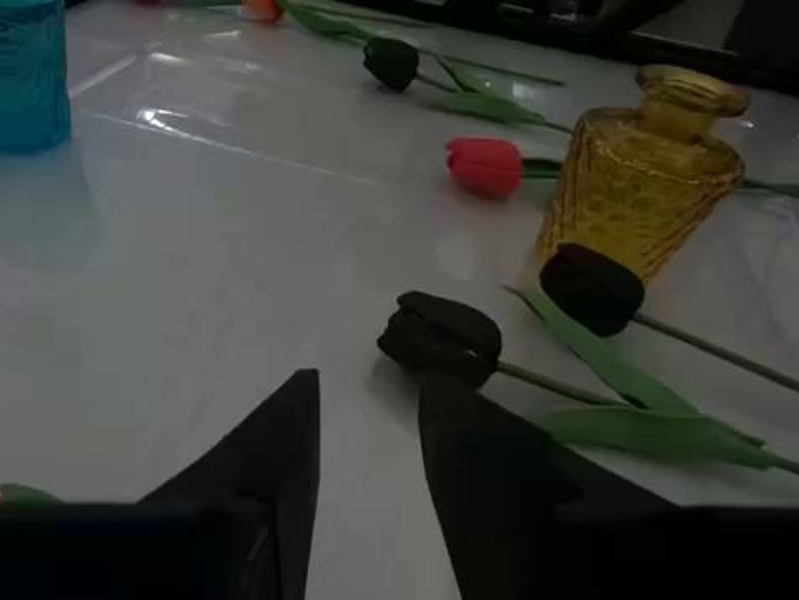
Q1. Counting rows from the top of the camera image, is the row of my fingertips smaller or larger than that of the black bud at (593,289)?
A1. larger

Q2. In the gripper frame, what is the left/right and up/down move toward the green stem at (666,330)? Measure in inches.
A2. 5.8 in right, 1.6 in down

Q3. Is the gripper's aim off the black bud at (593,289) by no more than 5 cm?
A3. no

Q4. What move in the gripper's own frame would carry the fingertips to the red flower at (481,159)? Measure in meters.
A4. 0.084 m right, 0.027 m up, 0.241 m forward

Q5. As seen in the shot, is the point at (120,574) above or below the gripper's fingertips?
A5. below

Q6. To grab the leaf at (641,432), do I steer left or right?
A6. right

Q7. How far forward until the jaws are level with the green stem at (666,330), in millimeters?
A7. 134 mm

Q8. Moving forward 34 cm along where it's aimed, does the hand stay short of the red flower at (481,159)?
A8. no

